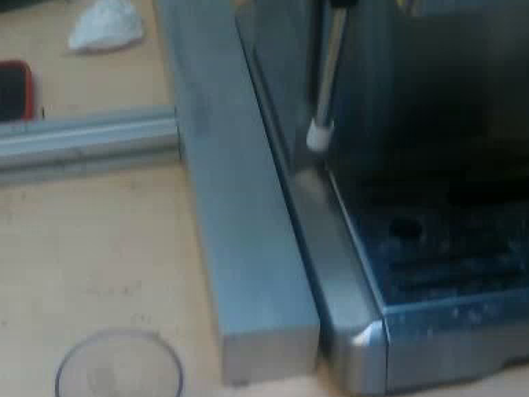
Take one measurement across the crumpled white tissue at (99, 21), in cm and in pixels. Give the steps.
Physical size ≈ 5.0 cm
Endpoints: (75, 24), (141, 17)
Size in pixels = √((141 − 75)² + (24 − 17)²) = 66 px
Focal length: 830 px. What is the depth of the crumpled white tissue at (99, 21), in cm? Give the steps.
Distance = focal length × physical size ÷ size in pixels = 830 × 5.0 ÷ 66 = 62.9 cm
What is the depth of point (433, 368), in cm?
43.4
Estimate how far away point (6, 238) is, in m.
0.533
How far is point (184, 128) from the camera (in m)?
0.515
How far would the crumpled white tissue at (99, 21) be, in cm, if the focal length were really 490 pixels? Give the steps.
Distance = focal length × physical size ÷ size in pixels = 490 × 5.0 ÷ 66 = 37.1 cm
